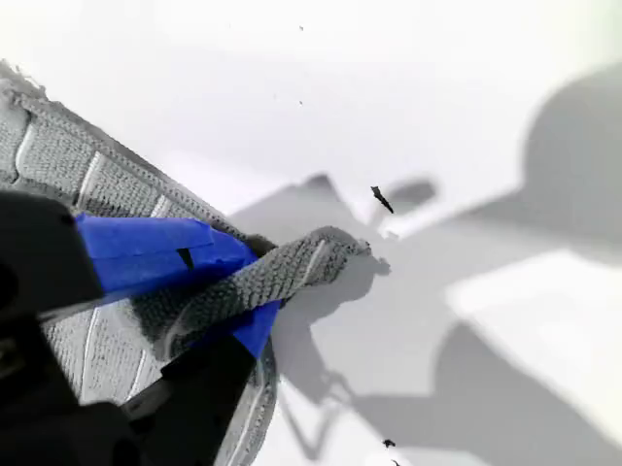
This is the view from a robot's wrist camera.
Query: So how far away from us is the spot at <295, 75> in this picture, in mm?
Result: 105
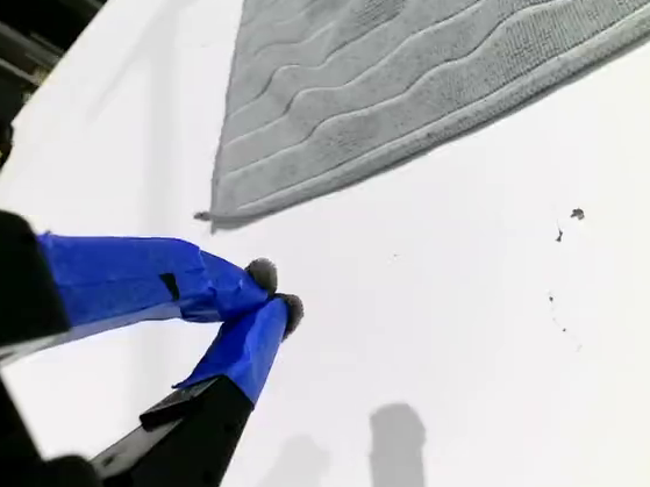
Query: So how far away from us is the spot at <642, 30> in this picture, in mm?
Result: 164
